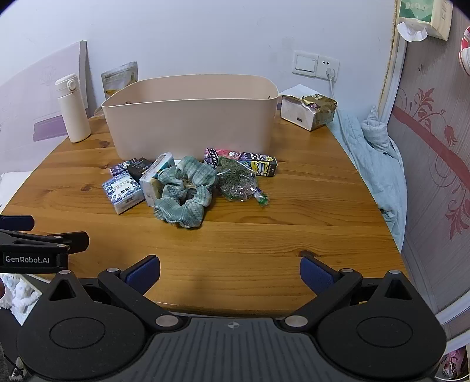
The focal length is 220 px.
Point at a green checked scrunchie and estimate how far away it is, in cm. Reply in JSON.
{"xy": [188, 215], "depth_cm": 25.2}
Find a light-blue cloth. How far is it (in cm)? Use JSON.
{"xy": [381, 170], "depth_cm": 48.9}
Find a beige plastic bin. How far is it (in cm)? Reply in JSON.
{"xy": [181, 115], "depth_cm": 29.0}
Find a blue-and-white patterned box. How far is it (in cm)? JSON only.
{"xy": [124, 192], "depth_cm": 28.1}
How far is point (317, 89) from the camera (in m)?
0.697
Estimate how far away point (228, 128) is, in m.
0.310
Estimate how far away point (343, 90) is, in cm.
68.4
